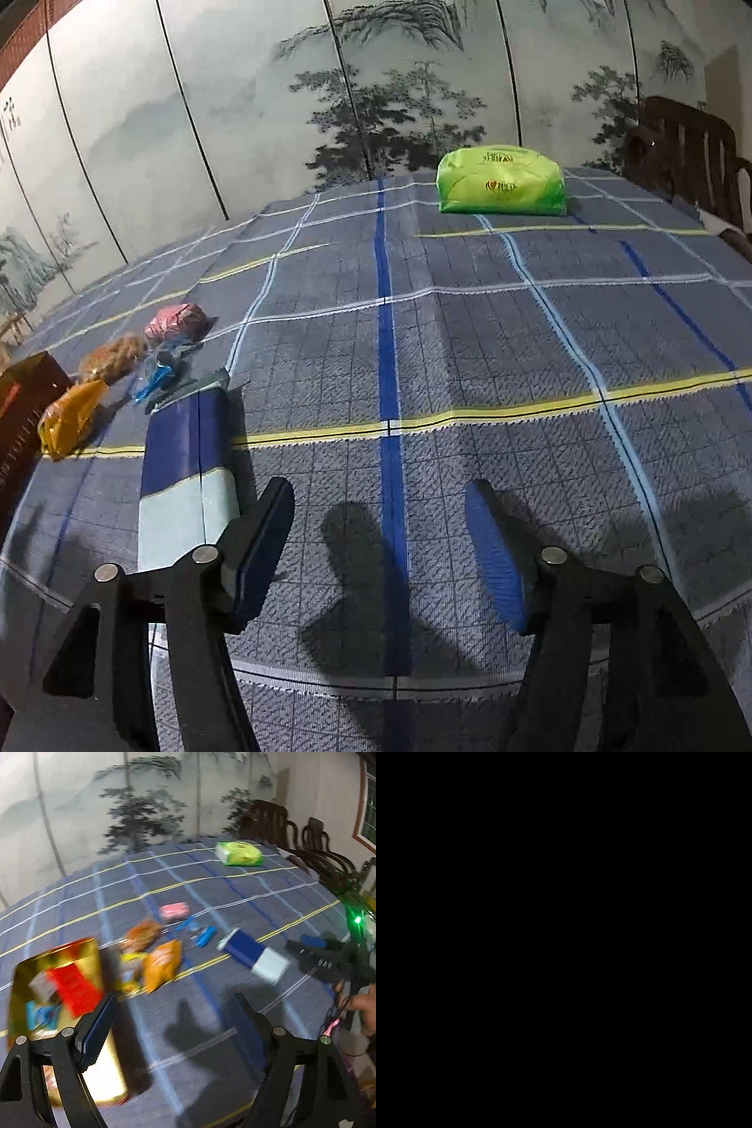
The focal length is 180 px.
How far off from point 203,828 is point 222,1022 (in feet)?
4.441

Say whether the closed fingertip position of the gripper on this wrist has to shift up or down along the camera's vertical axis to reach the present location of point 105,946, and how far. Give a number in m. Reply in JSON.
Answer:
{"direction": "up", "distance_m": 0.031}

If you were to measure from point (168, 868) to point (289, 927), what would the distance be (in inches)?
14.19

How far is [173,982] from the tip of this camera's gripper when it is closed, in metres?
0.130

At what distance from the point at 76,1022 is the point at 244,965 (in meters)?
0.276

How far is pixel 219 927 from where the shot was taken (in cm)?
33.3

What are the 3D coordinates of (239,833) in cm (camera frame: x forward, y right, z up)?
(133.1, 46.9, 94.1)

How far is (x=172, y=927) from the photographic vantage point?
330 mm

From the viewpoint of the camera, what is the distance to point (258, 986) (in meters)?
0.254

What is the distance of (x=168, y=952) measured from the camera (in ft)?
0.821

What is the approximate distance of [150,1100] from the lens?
0.144 metres

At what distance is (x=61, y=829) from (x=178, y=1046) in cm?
113.7

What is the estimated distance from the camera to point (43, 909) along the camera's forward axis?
14.69 inches

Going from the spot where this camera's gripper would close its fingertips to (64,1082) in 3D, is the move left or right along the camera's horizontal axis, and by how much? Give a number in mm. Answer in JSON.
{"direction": "left", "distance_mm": 31}

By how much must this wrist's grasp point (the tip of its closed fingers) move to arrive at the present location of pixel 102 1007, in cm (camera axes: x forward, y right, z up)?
(-4.3, -3.6, 0.4)

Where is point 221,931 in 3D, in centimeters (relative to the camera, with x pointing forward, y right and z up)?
(32.7, 6.3, 1.6)

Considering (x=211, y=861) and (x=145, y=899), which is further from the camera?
(x=211, y=861)

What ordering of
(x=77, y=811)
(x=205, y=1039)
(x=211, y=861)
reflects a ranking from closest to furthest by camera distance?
(x=205, y=1039) < (x=211, y=861) < (x=77, y=811)

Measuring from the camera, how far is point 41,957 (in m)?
0.221

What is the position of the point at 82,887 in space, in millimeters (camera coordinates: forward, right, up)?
(435, -300, 157)

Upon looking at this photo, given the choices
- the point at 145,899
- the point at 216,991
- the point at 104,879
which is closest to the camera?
the point at 216,991

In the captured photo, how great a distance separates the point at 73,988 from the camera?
0.209 metres

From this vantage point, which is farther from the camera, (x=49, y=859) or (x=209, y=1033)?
(x=49, y=859)

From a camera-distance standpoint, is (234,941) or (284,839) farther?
(284,839)

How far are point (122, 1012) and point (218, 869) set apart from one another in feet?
1.475

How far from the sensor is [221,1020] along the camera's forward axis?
0.722 feet

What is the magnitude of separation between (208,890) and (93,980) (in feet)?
1.032
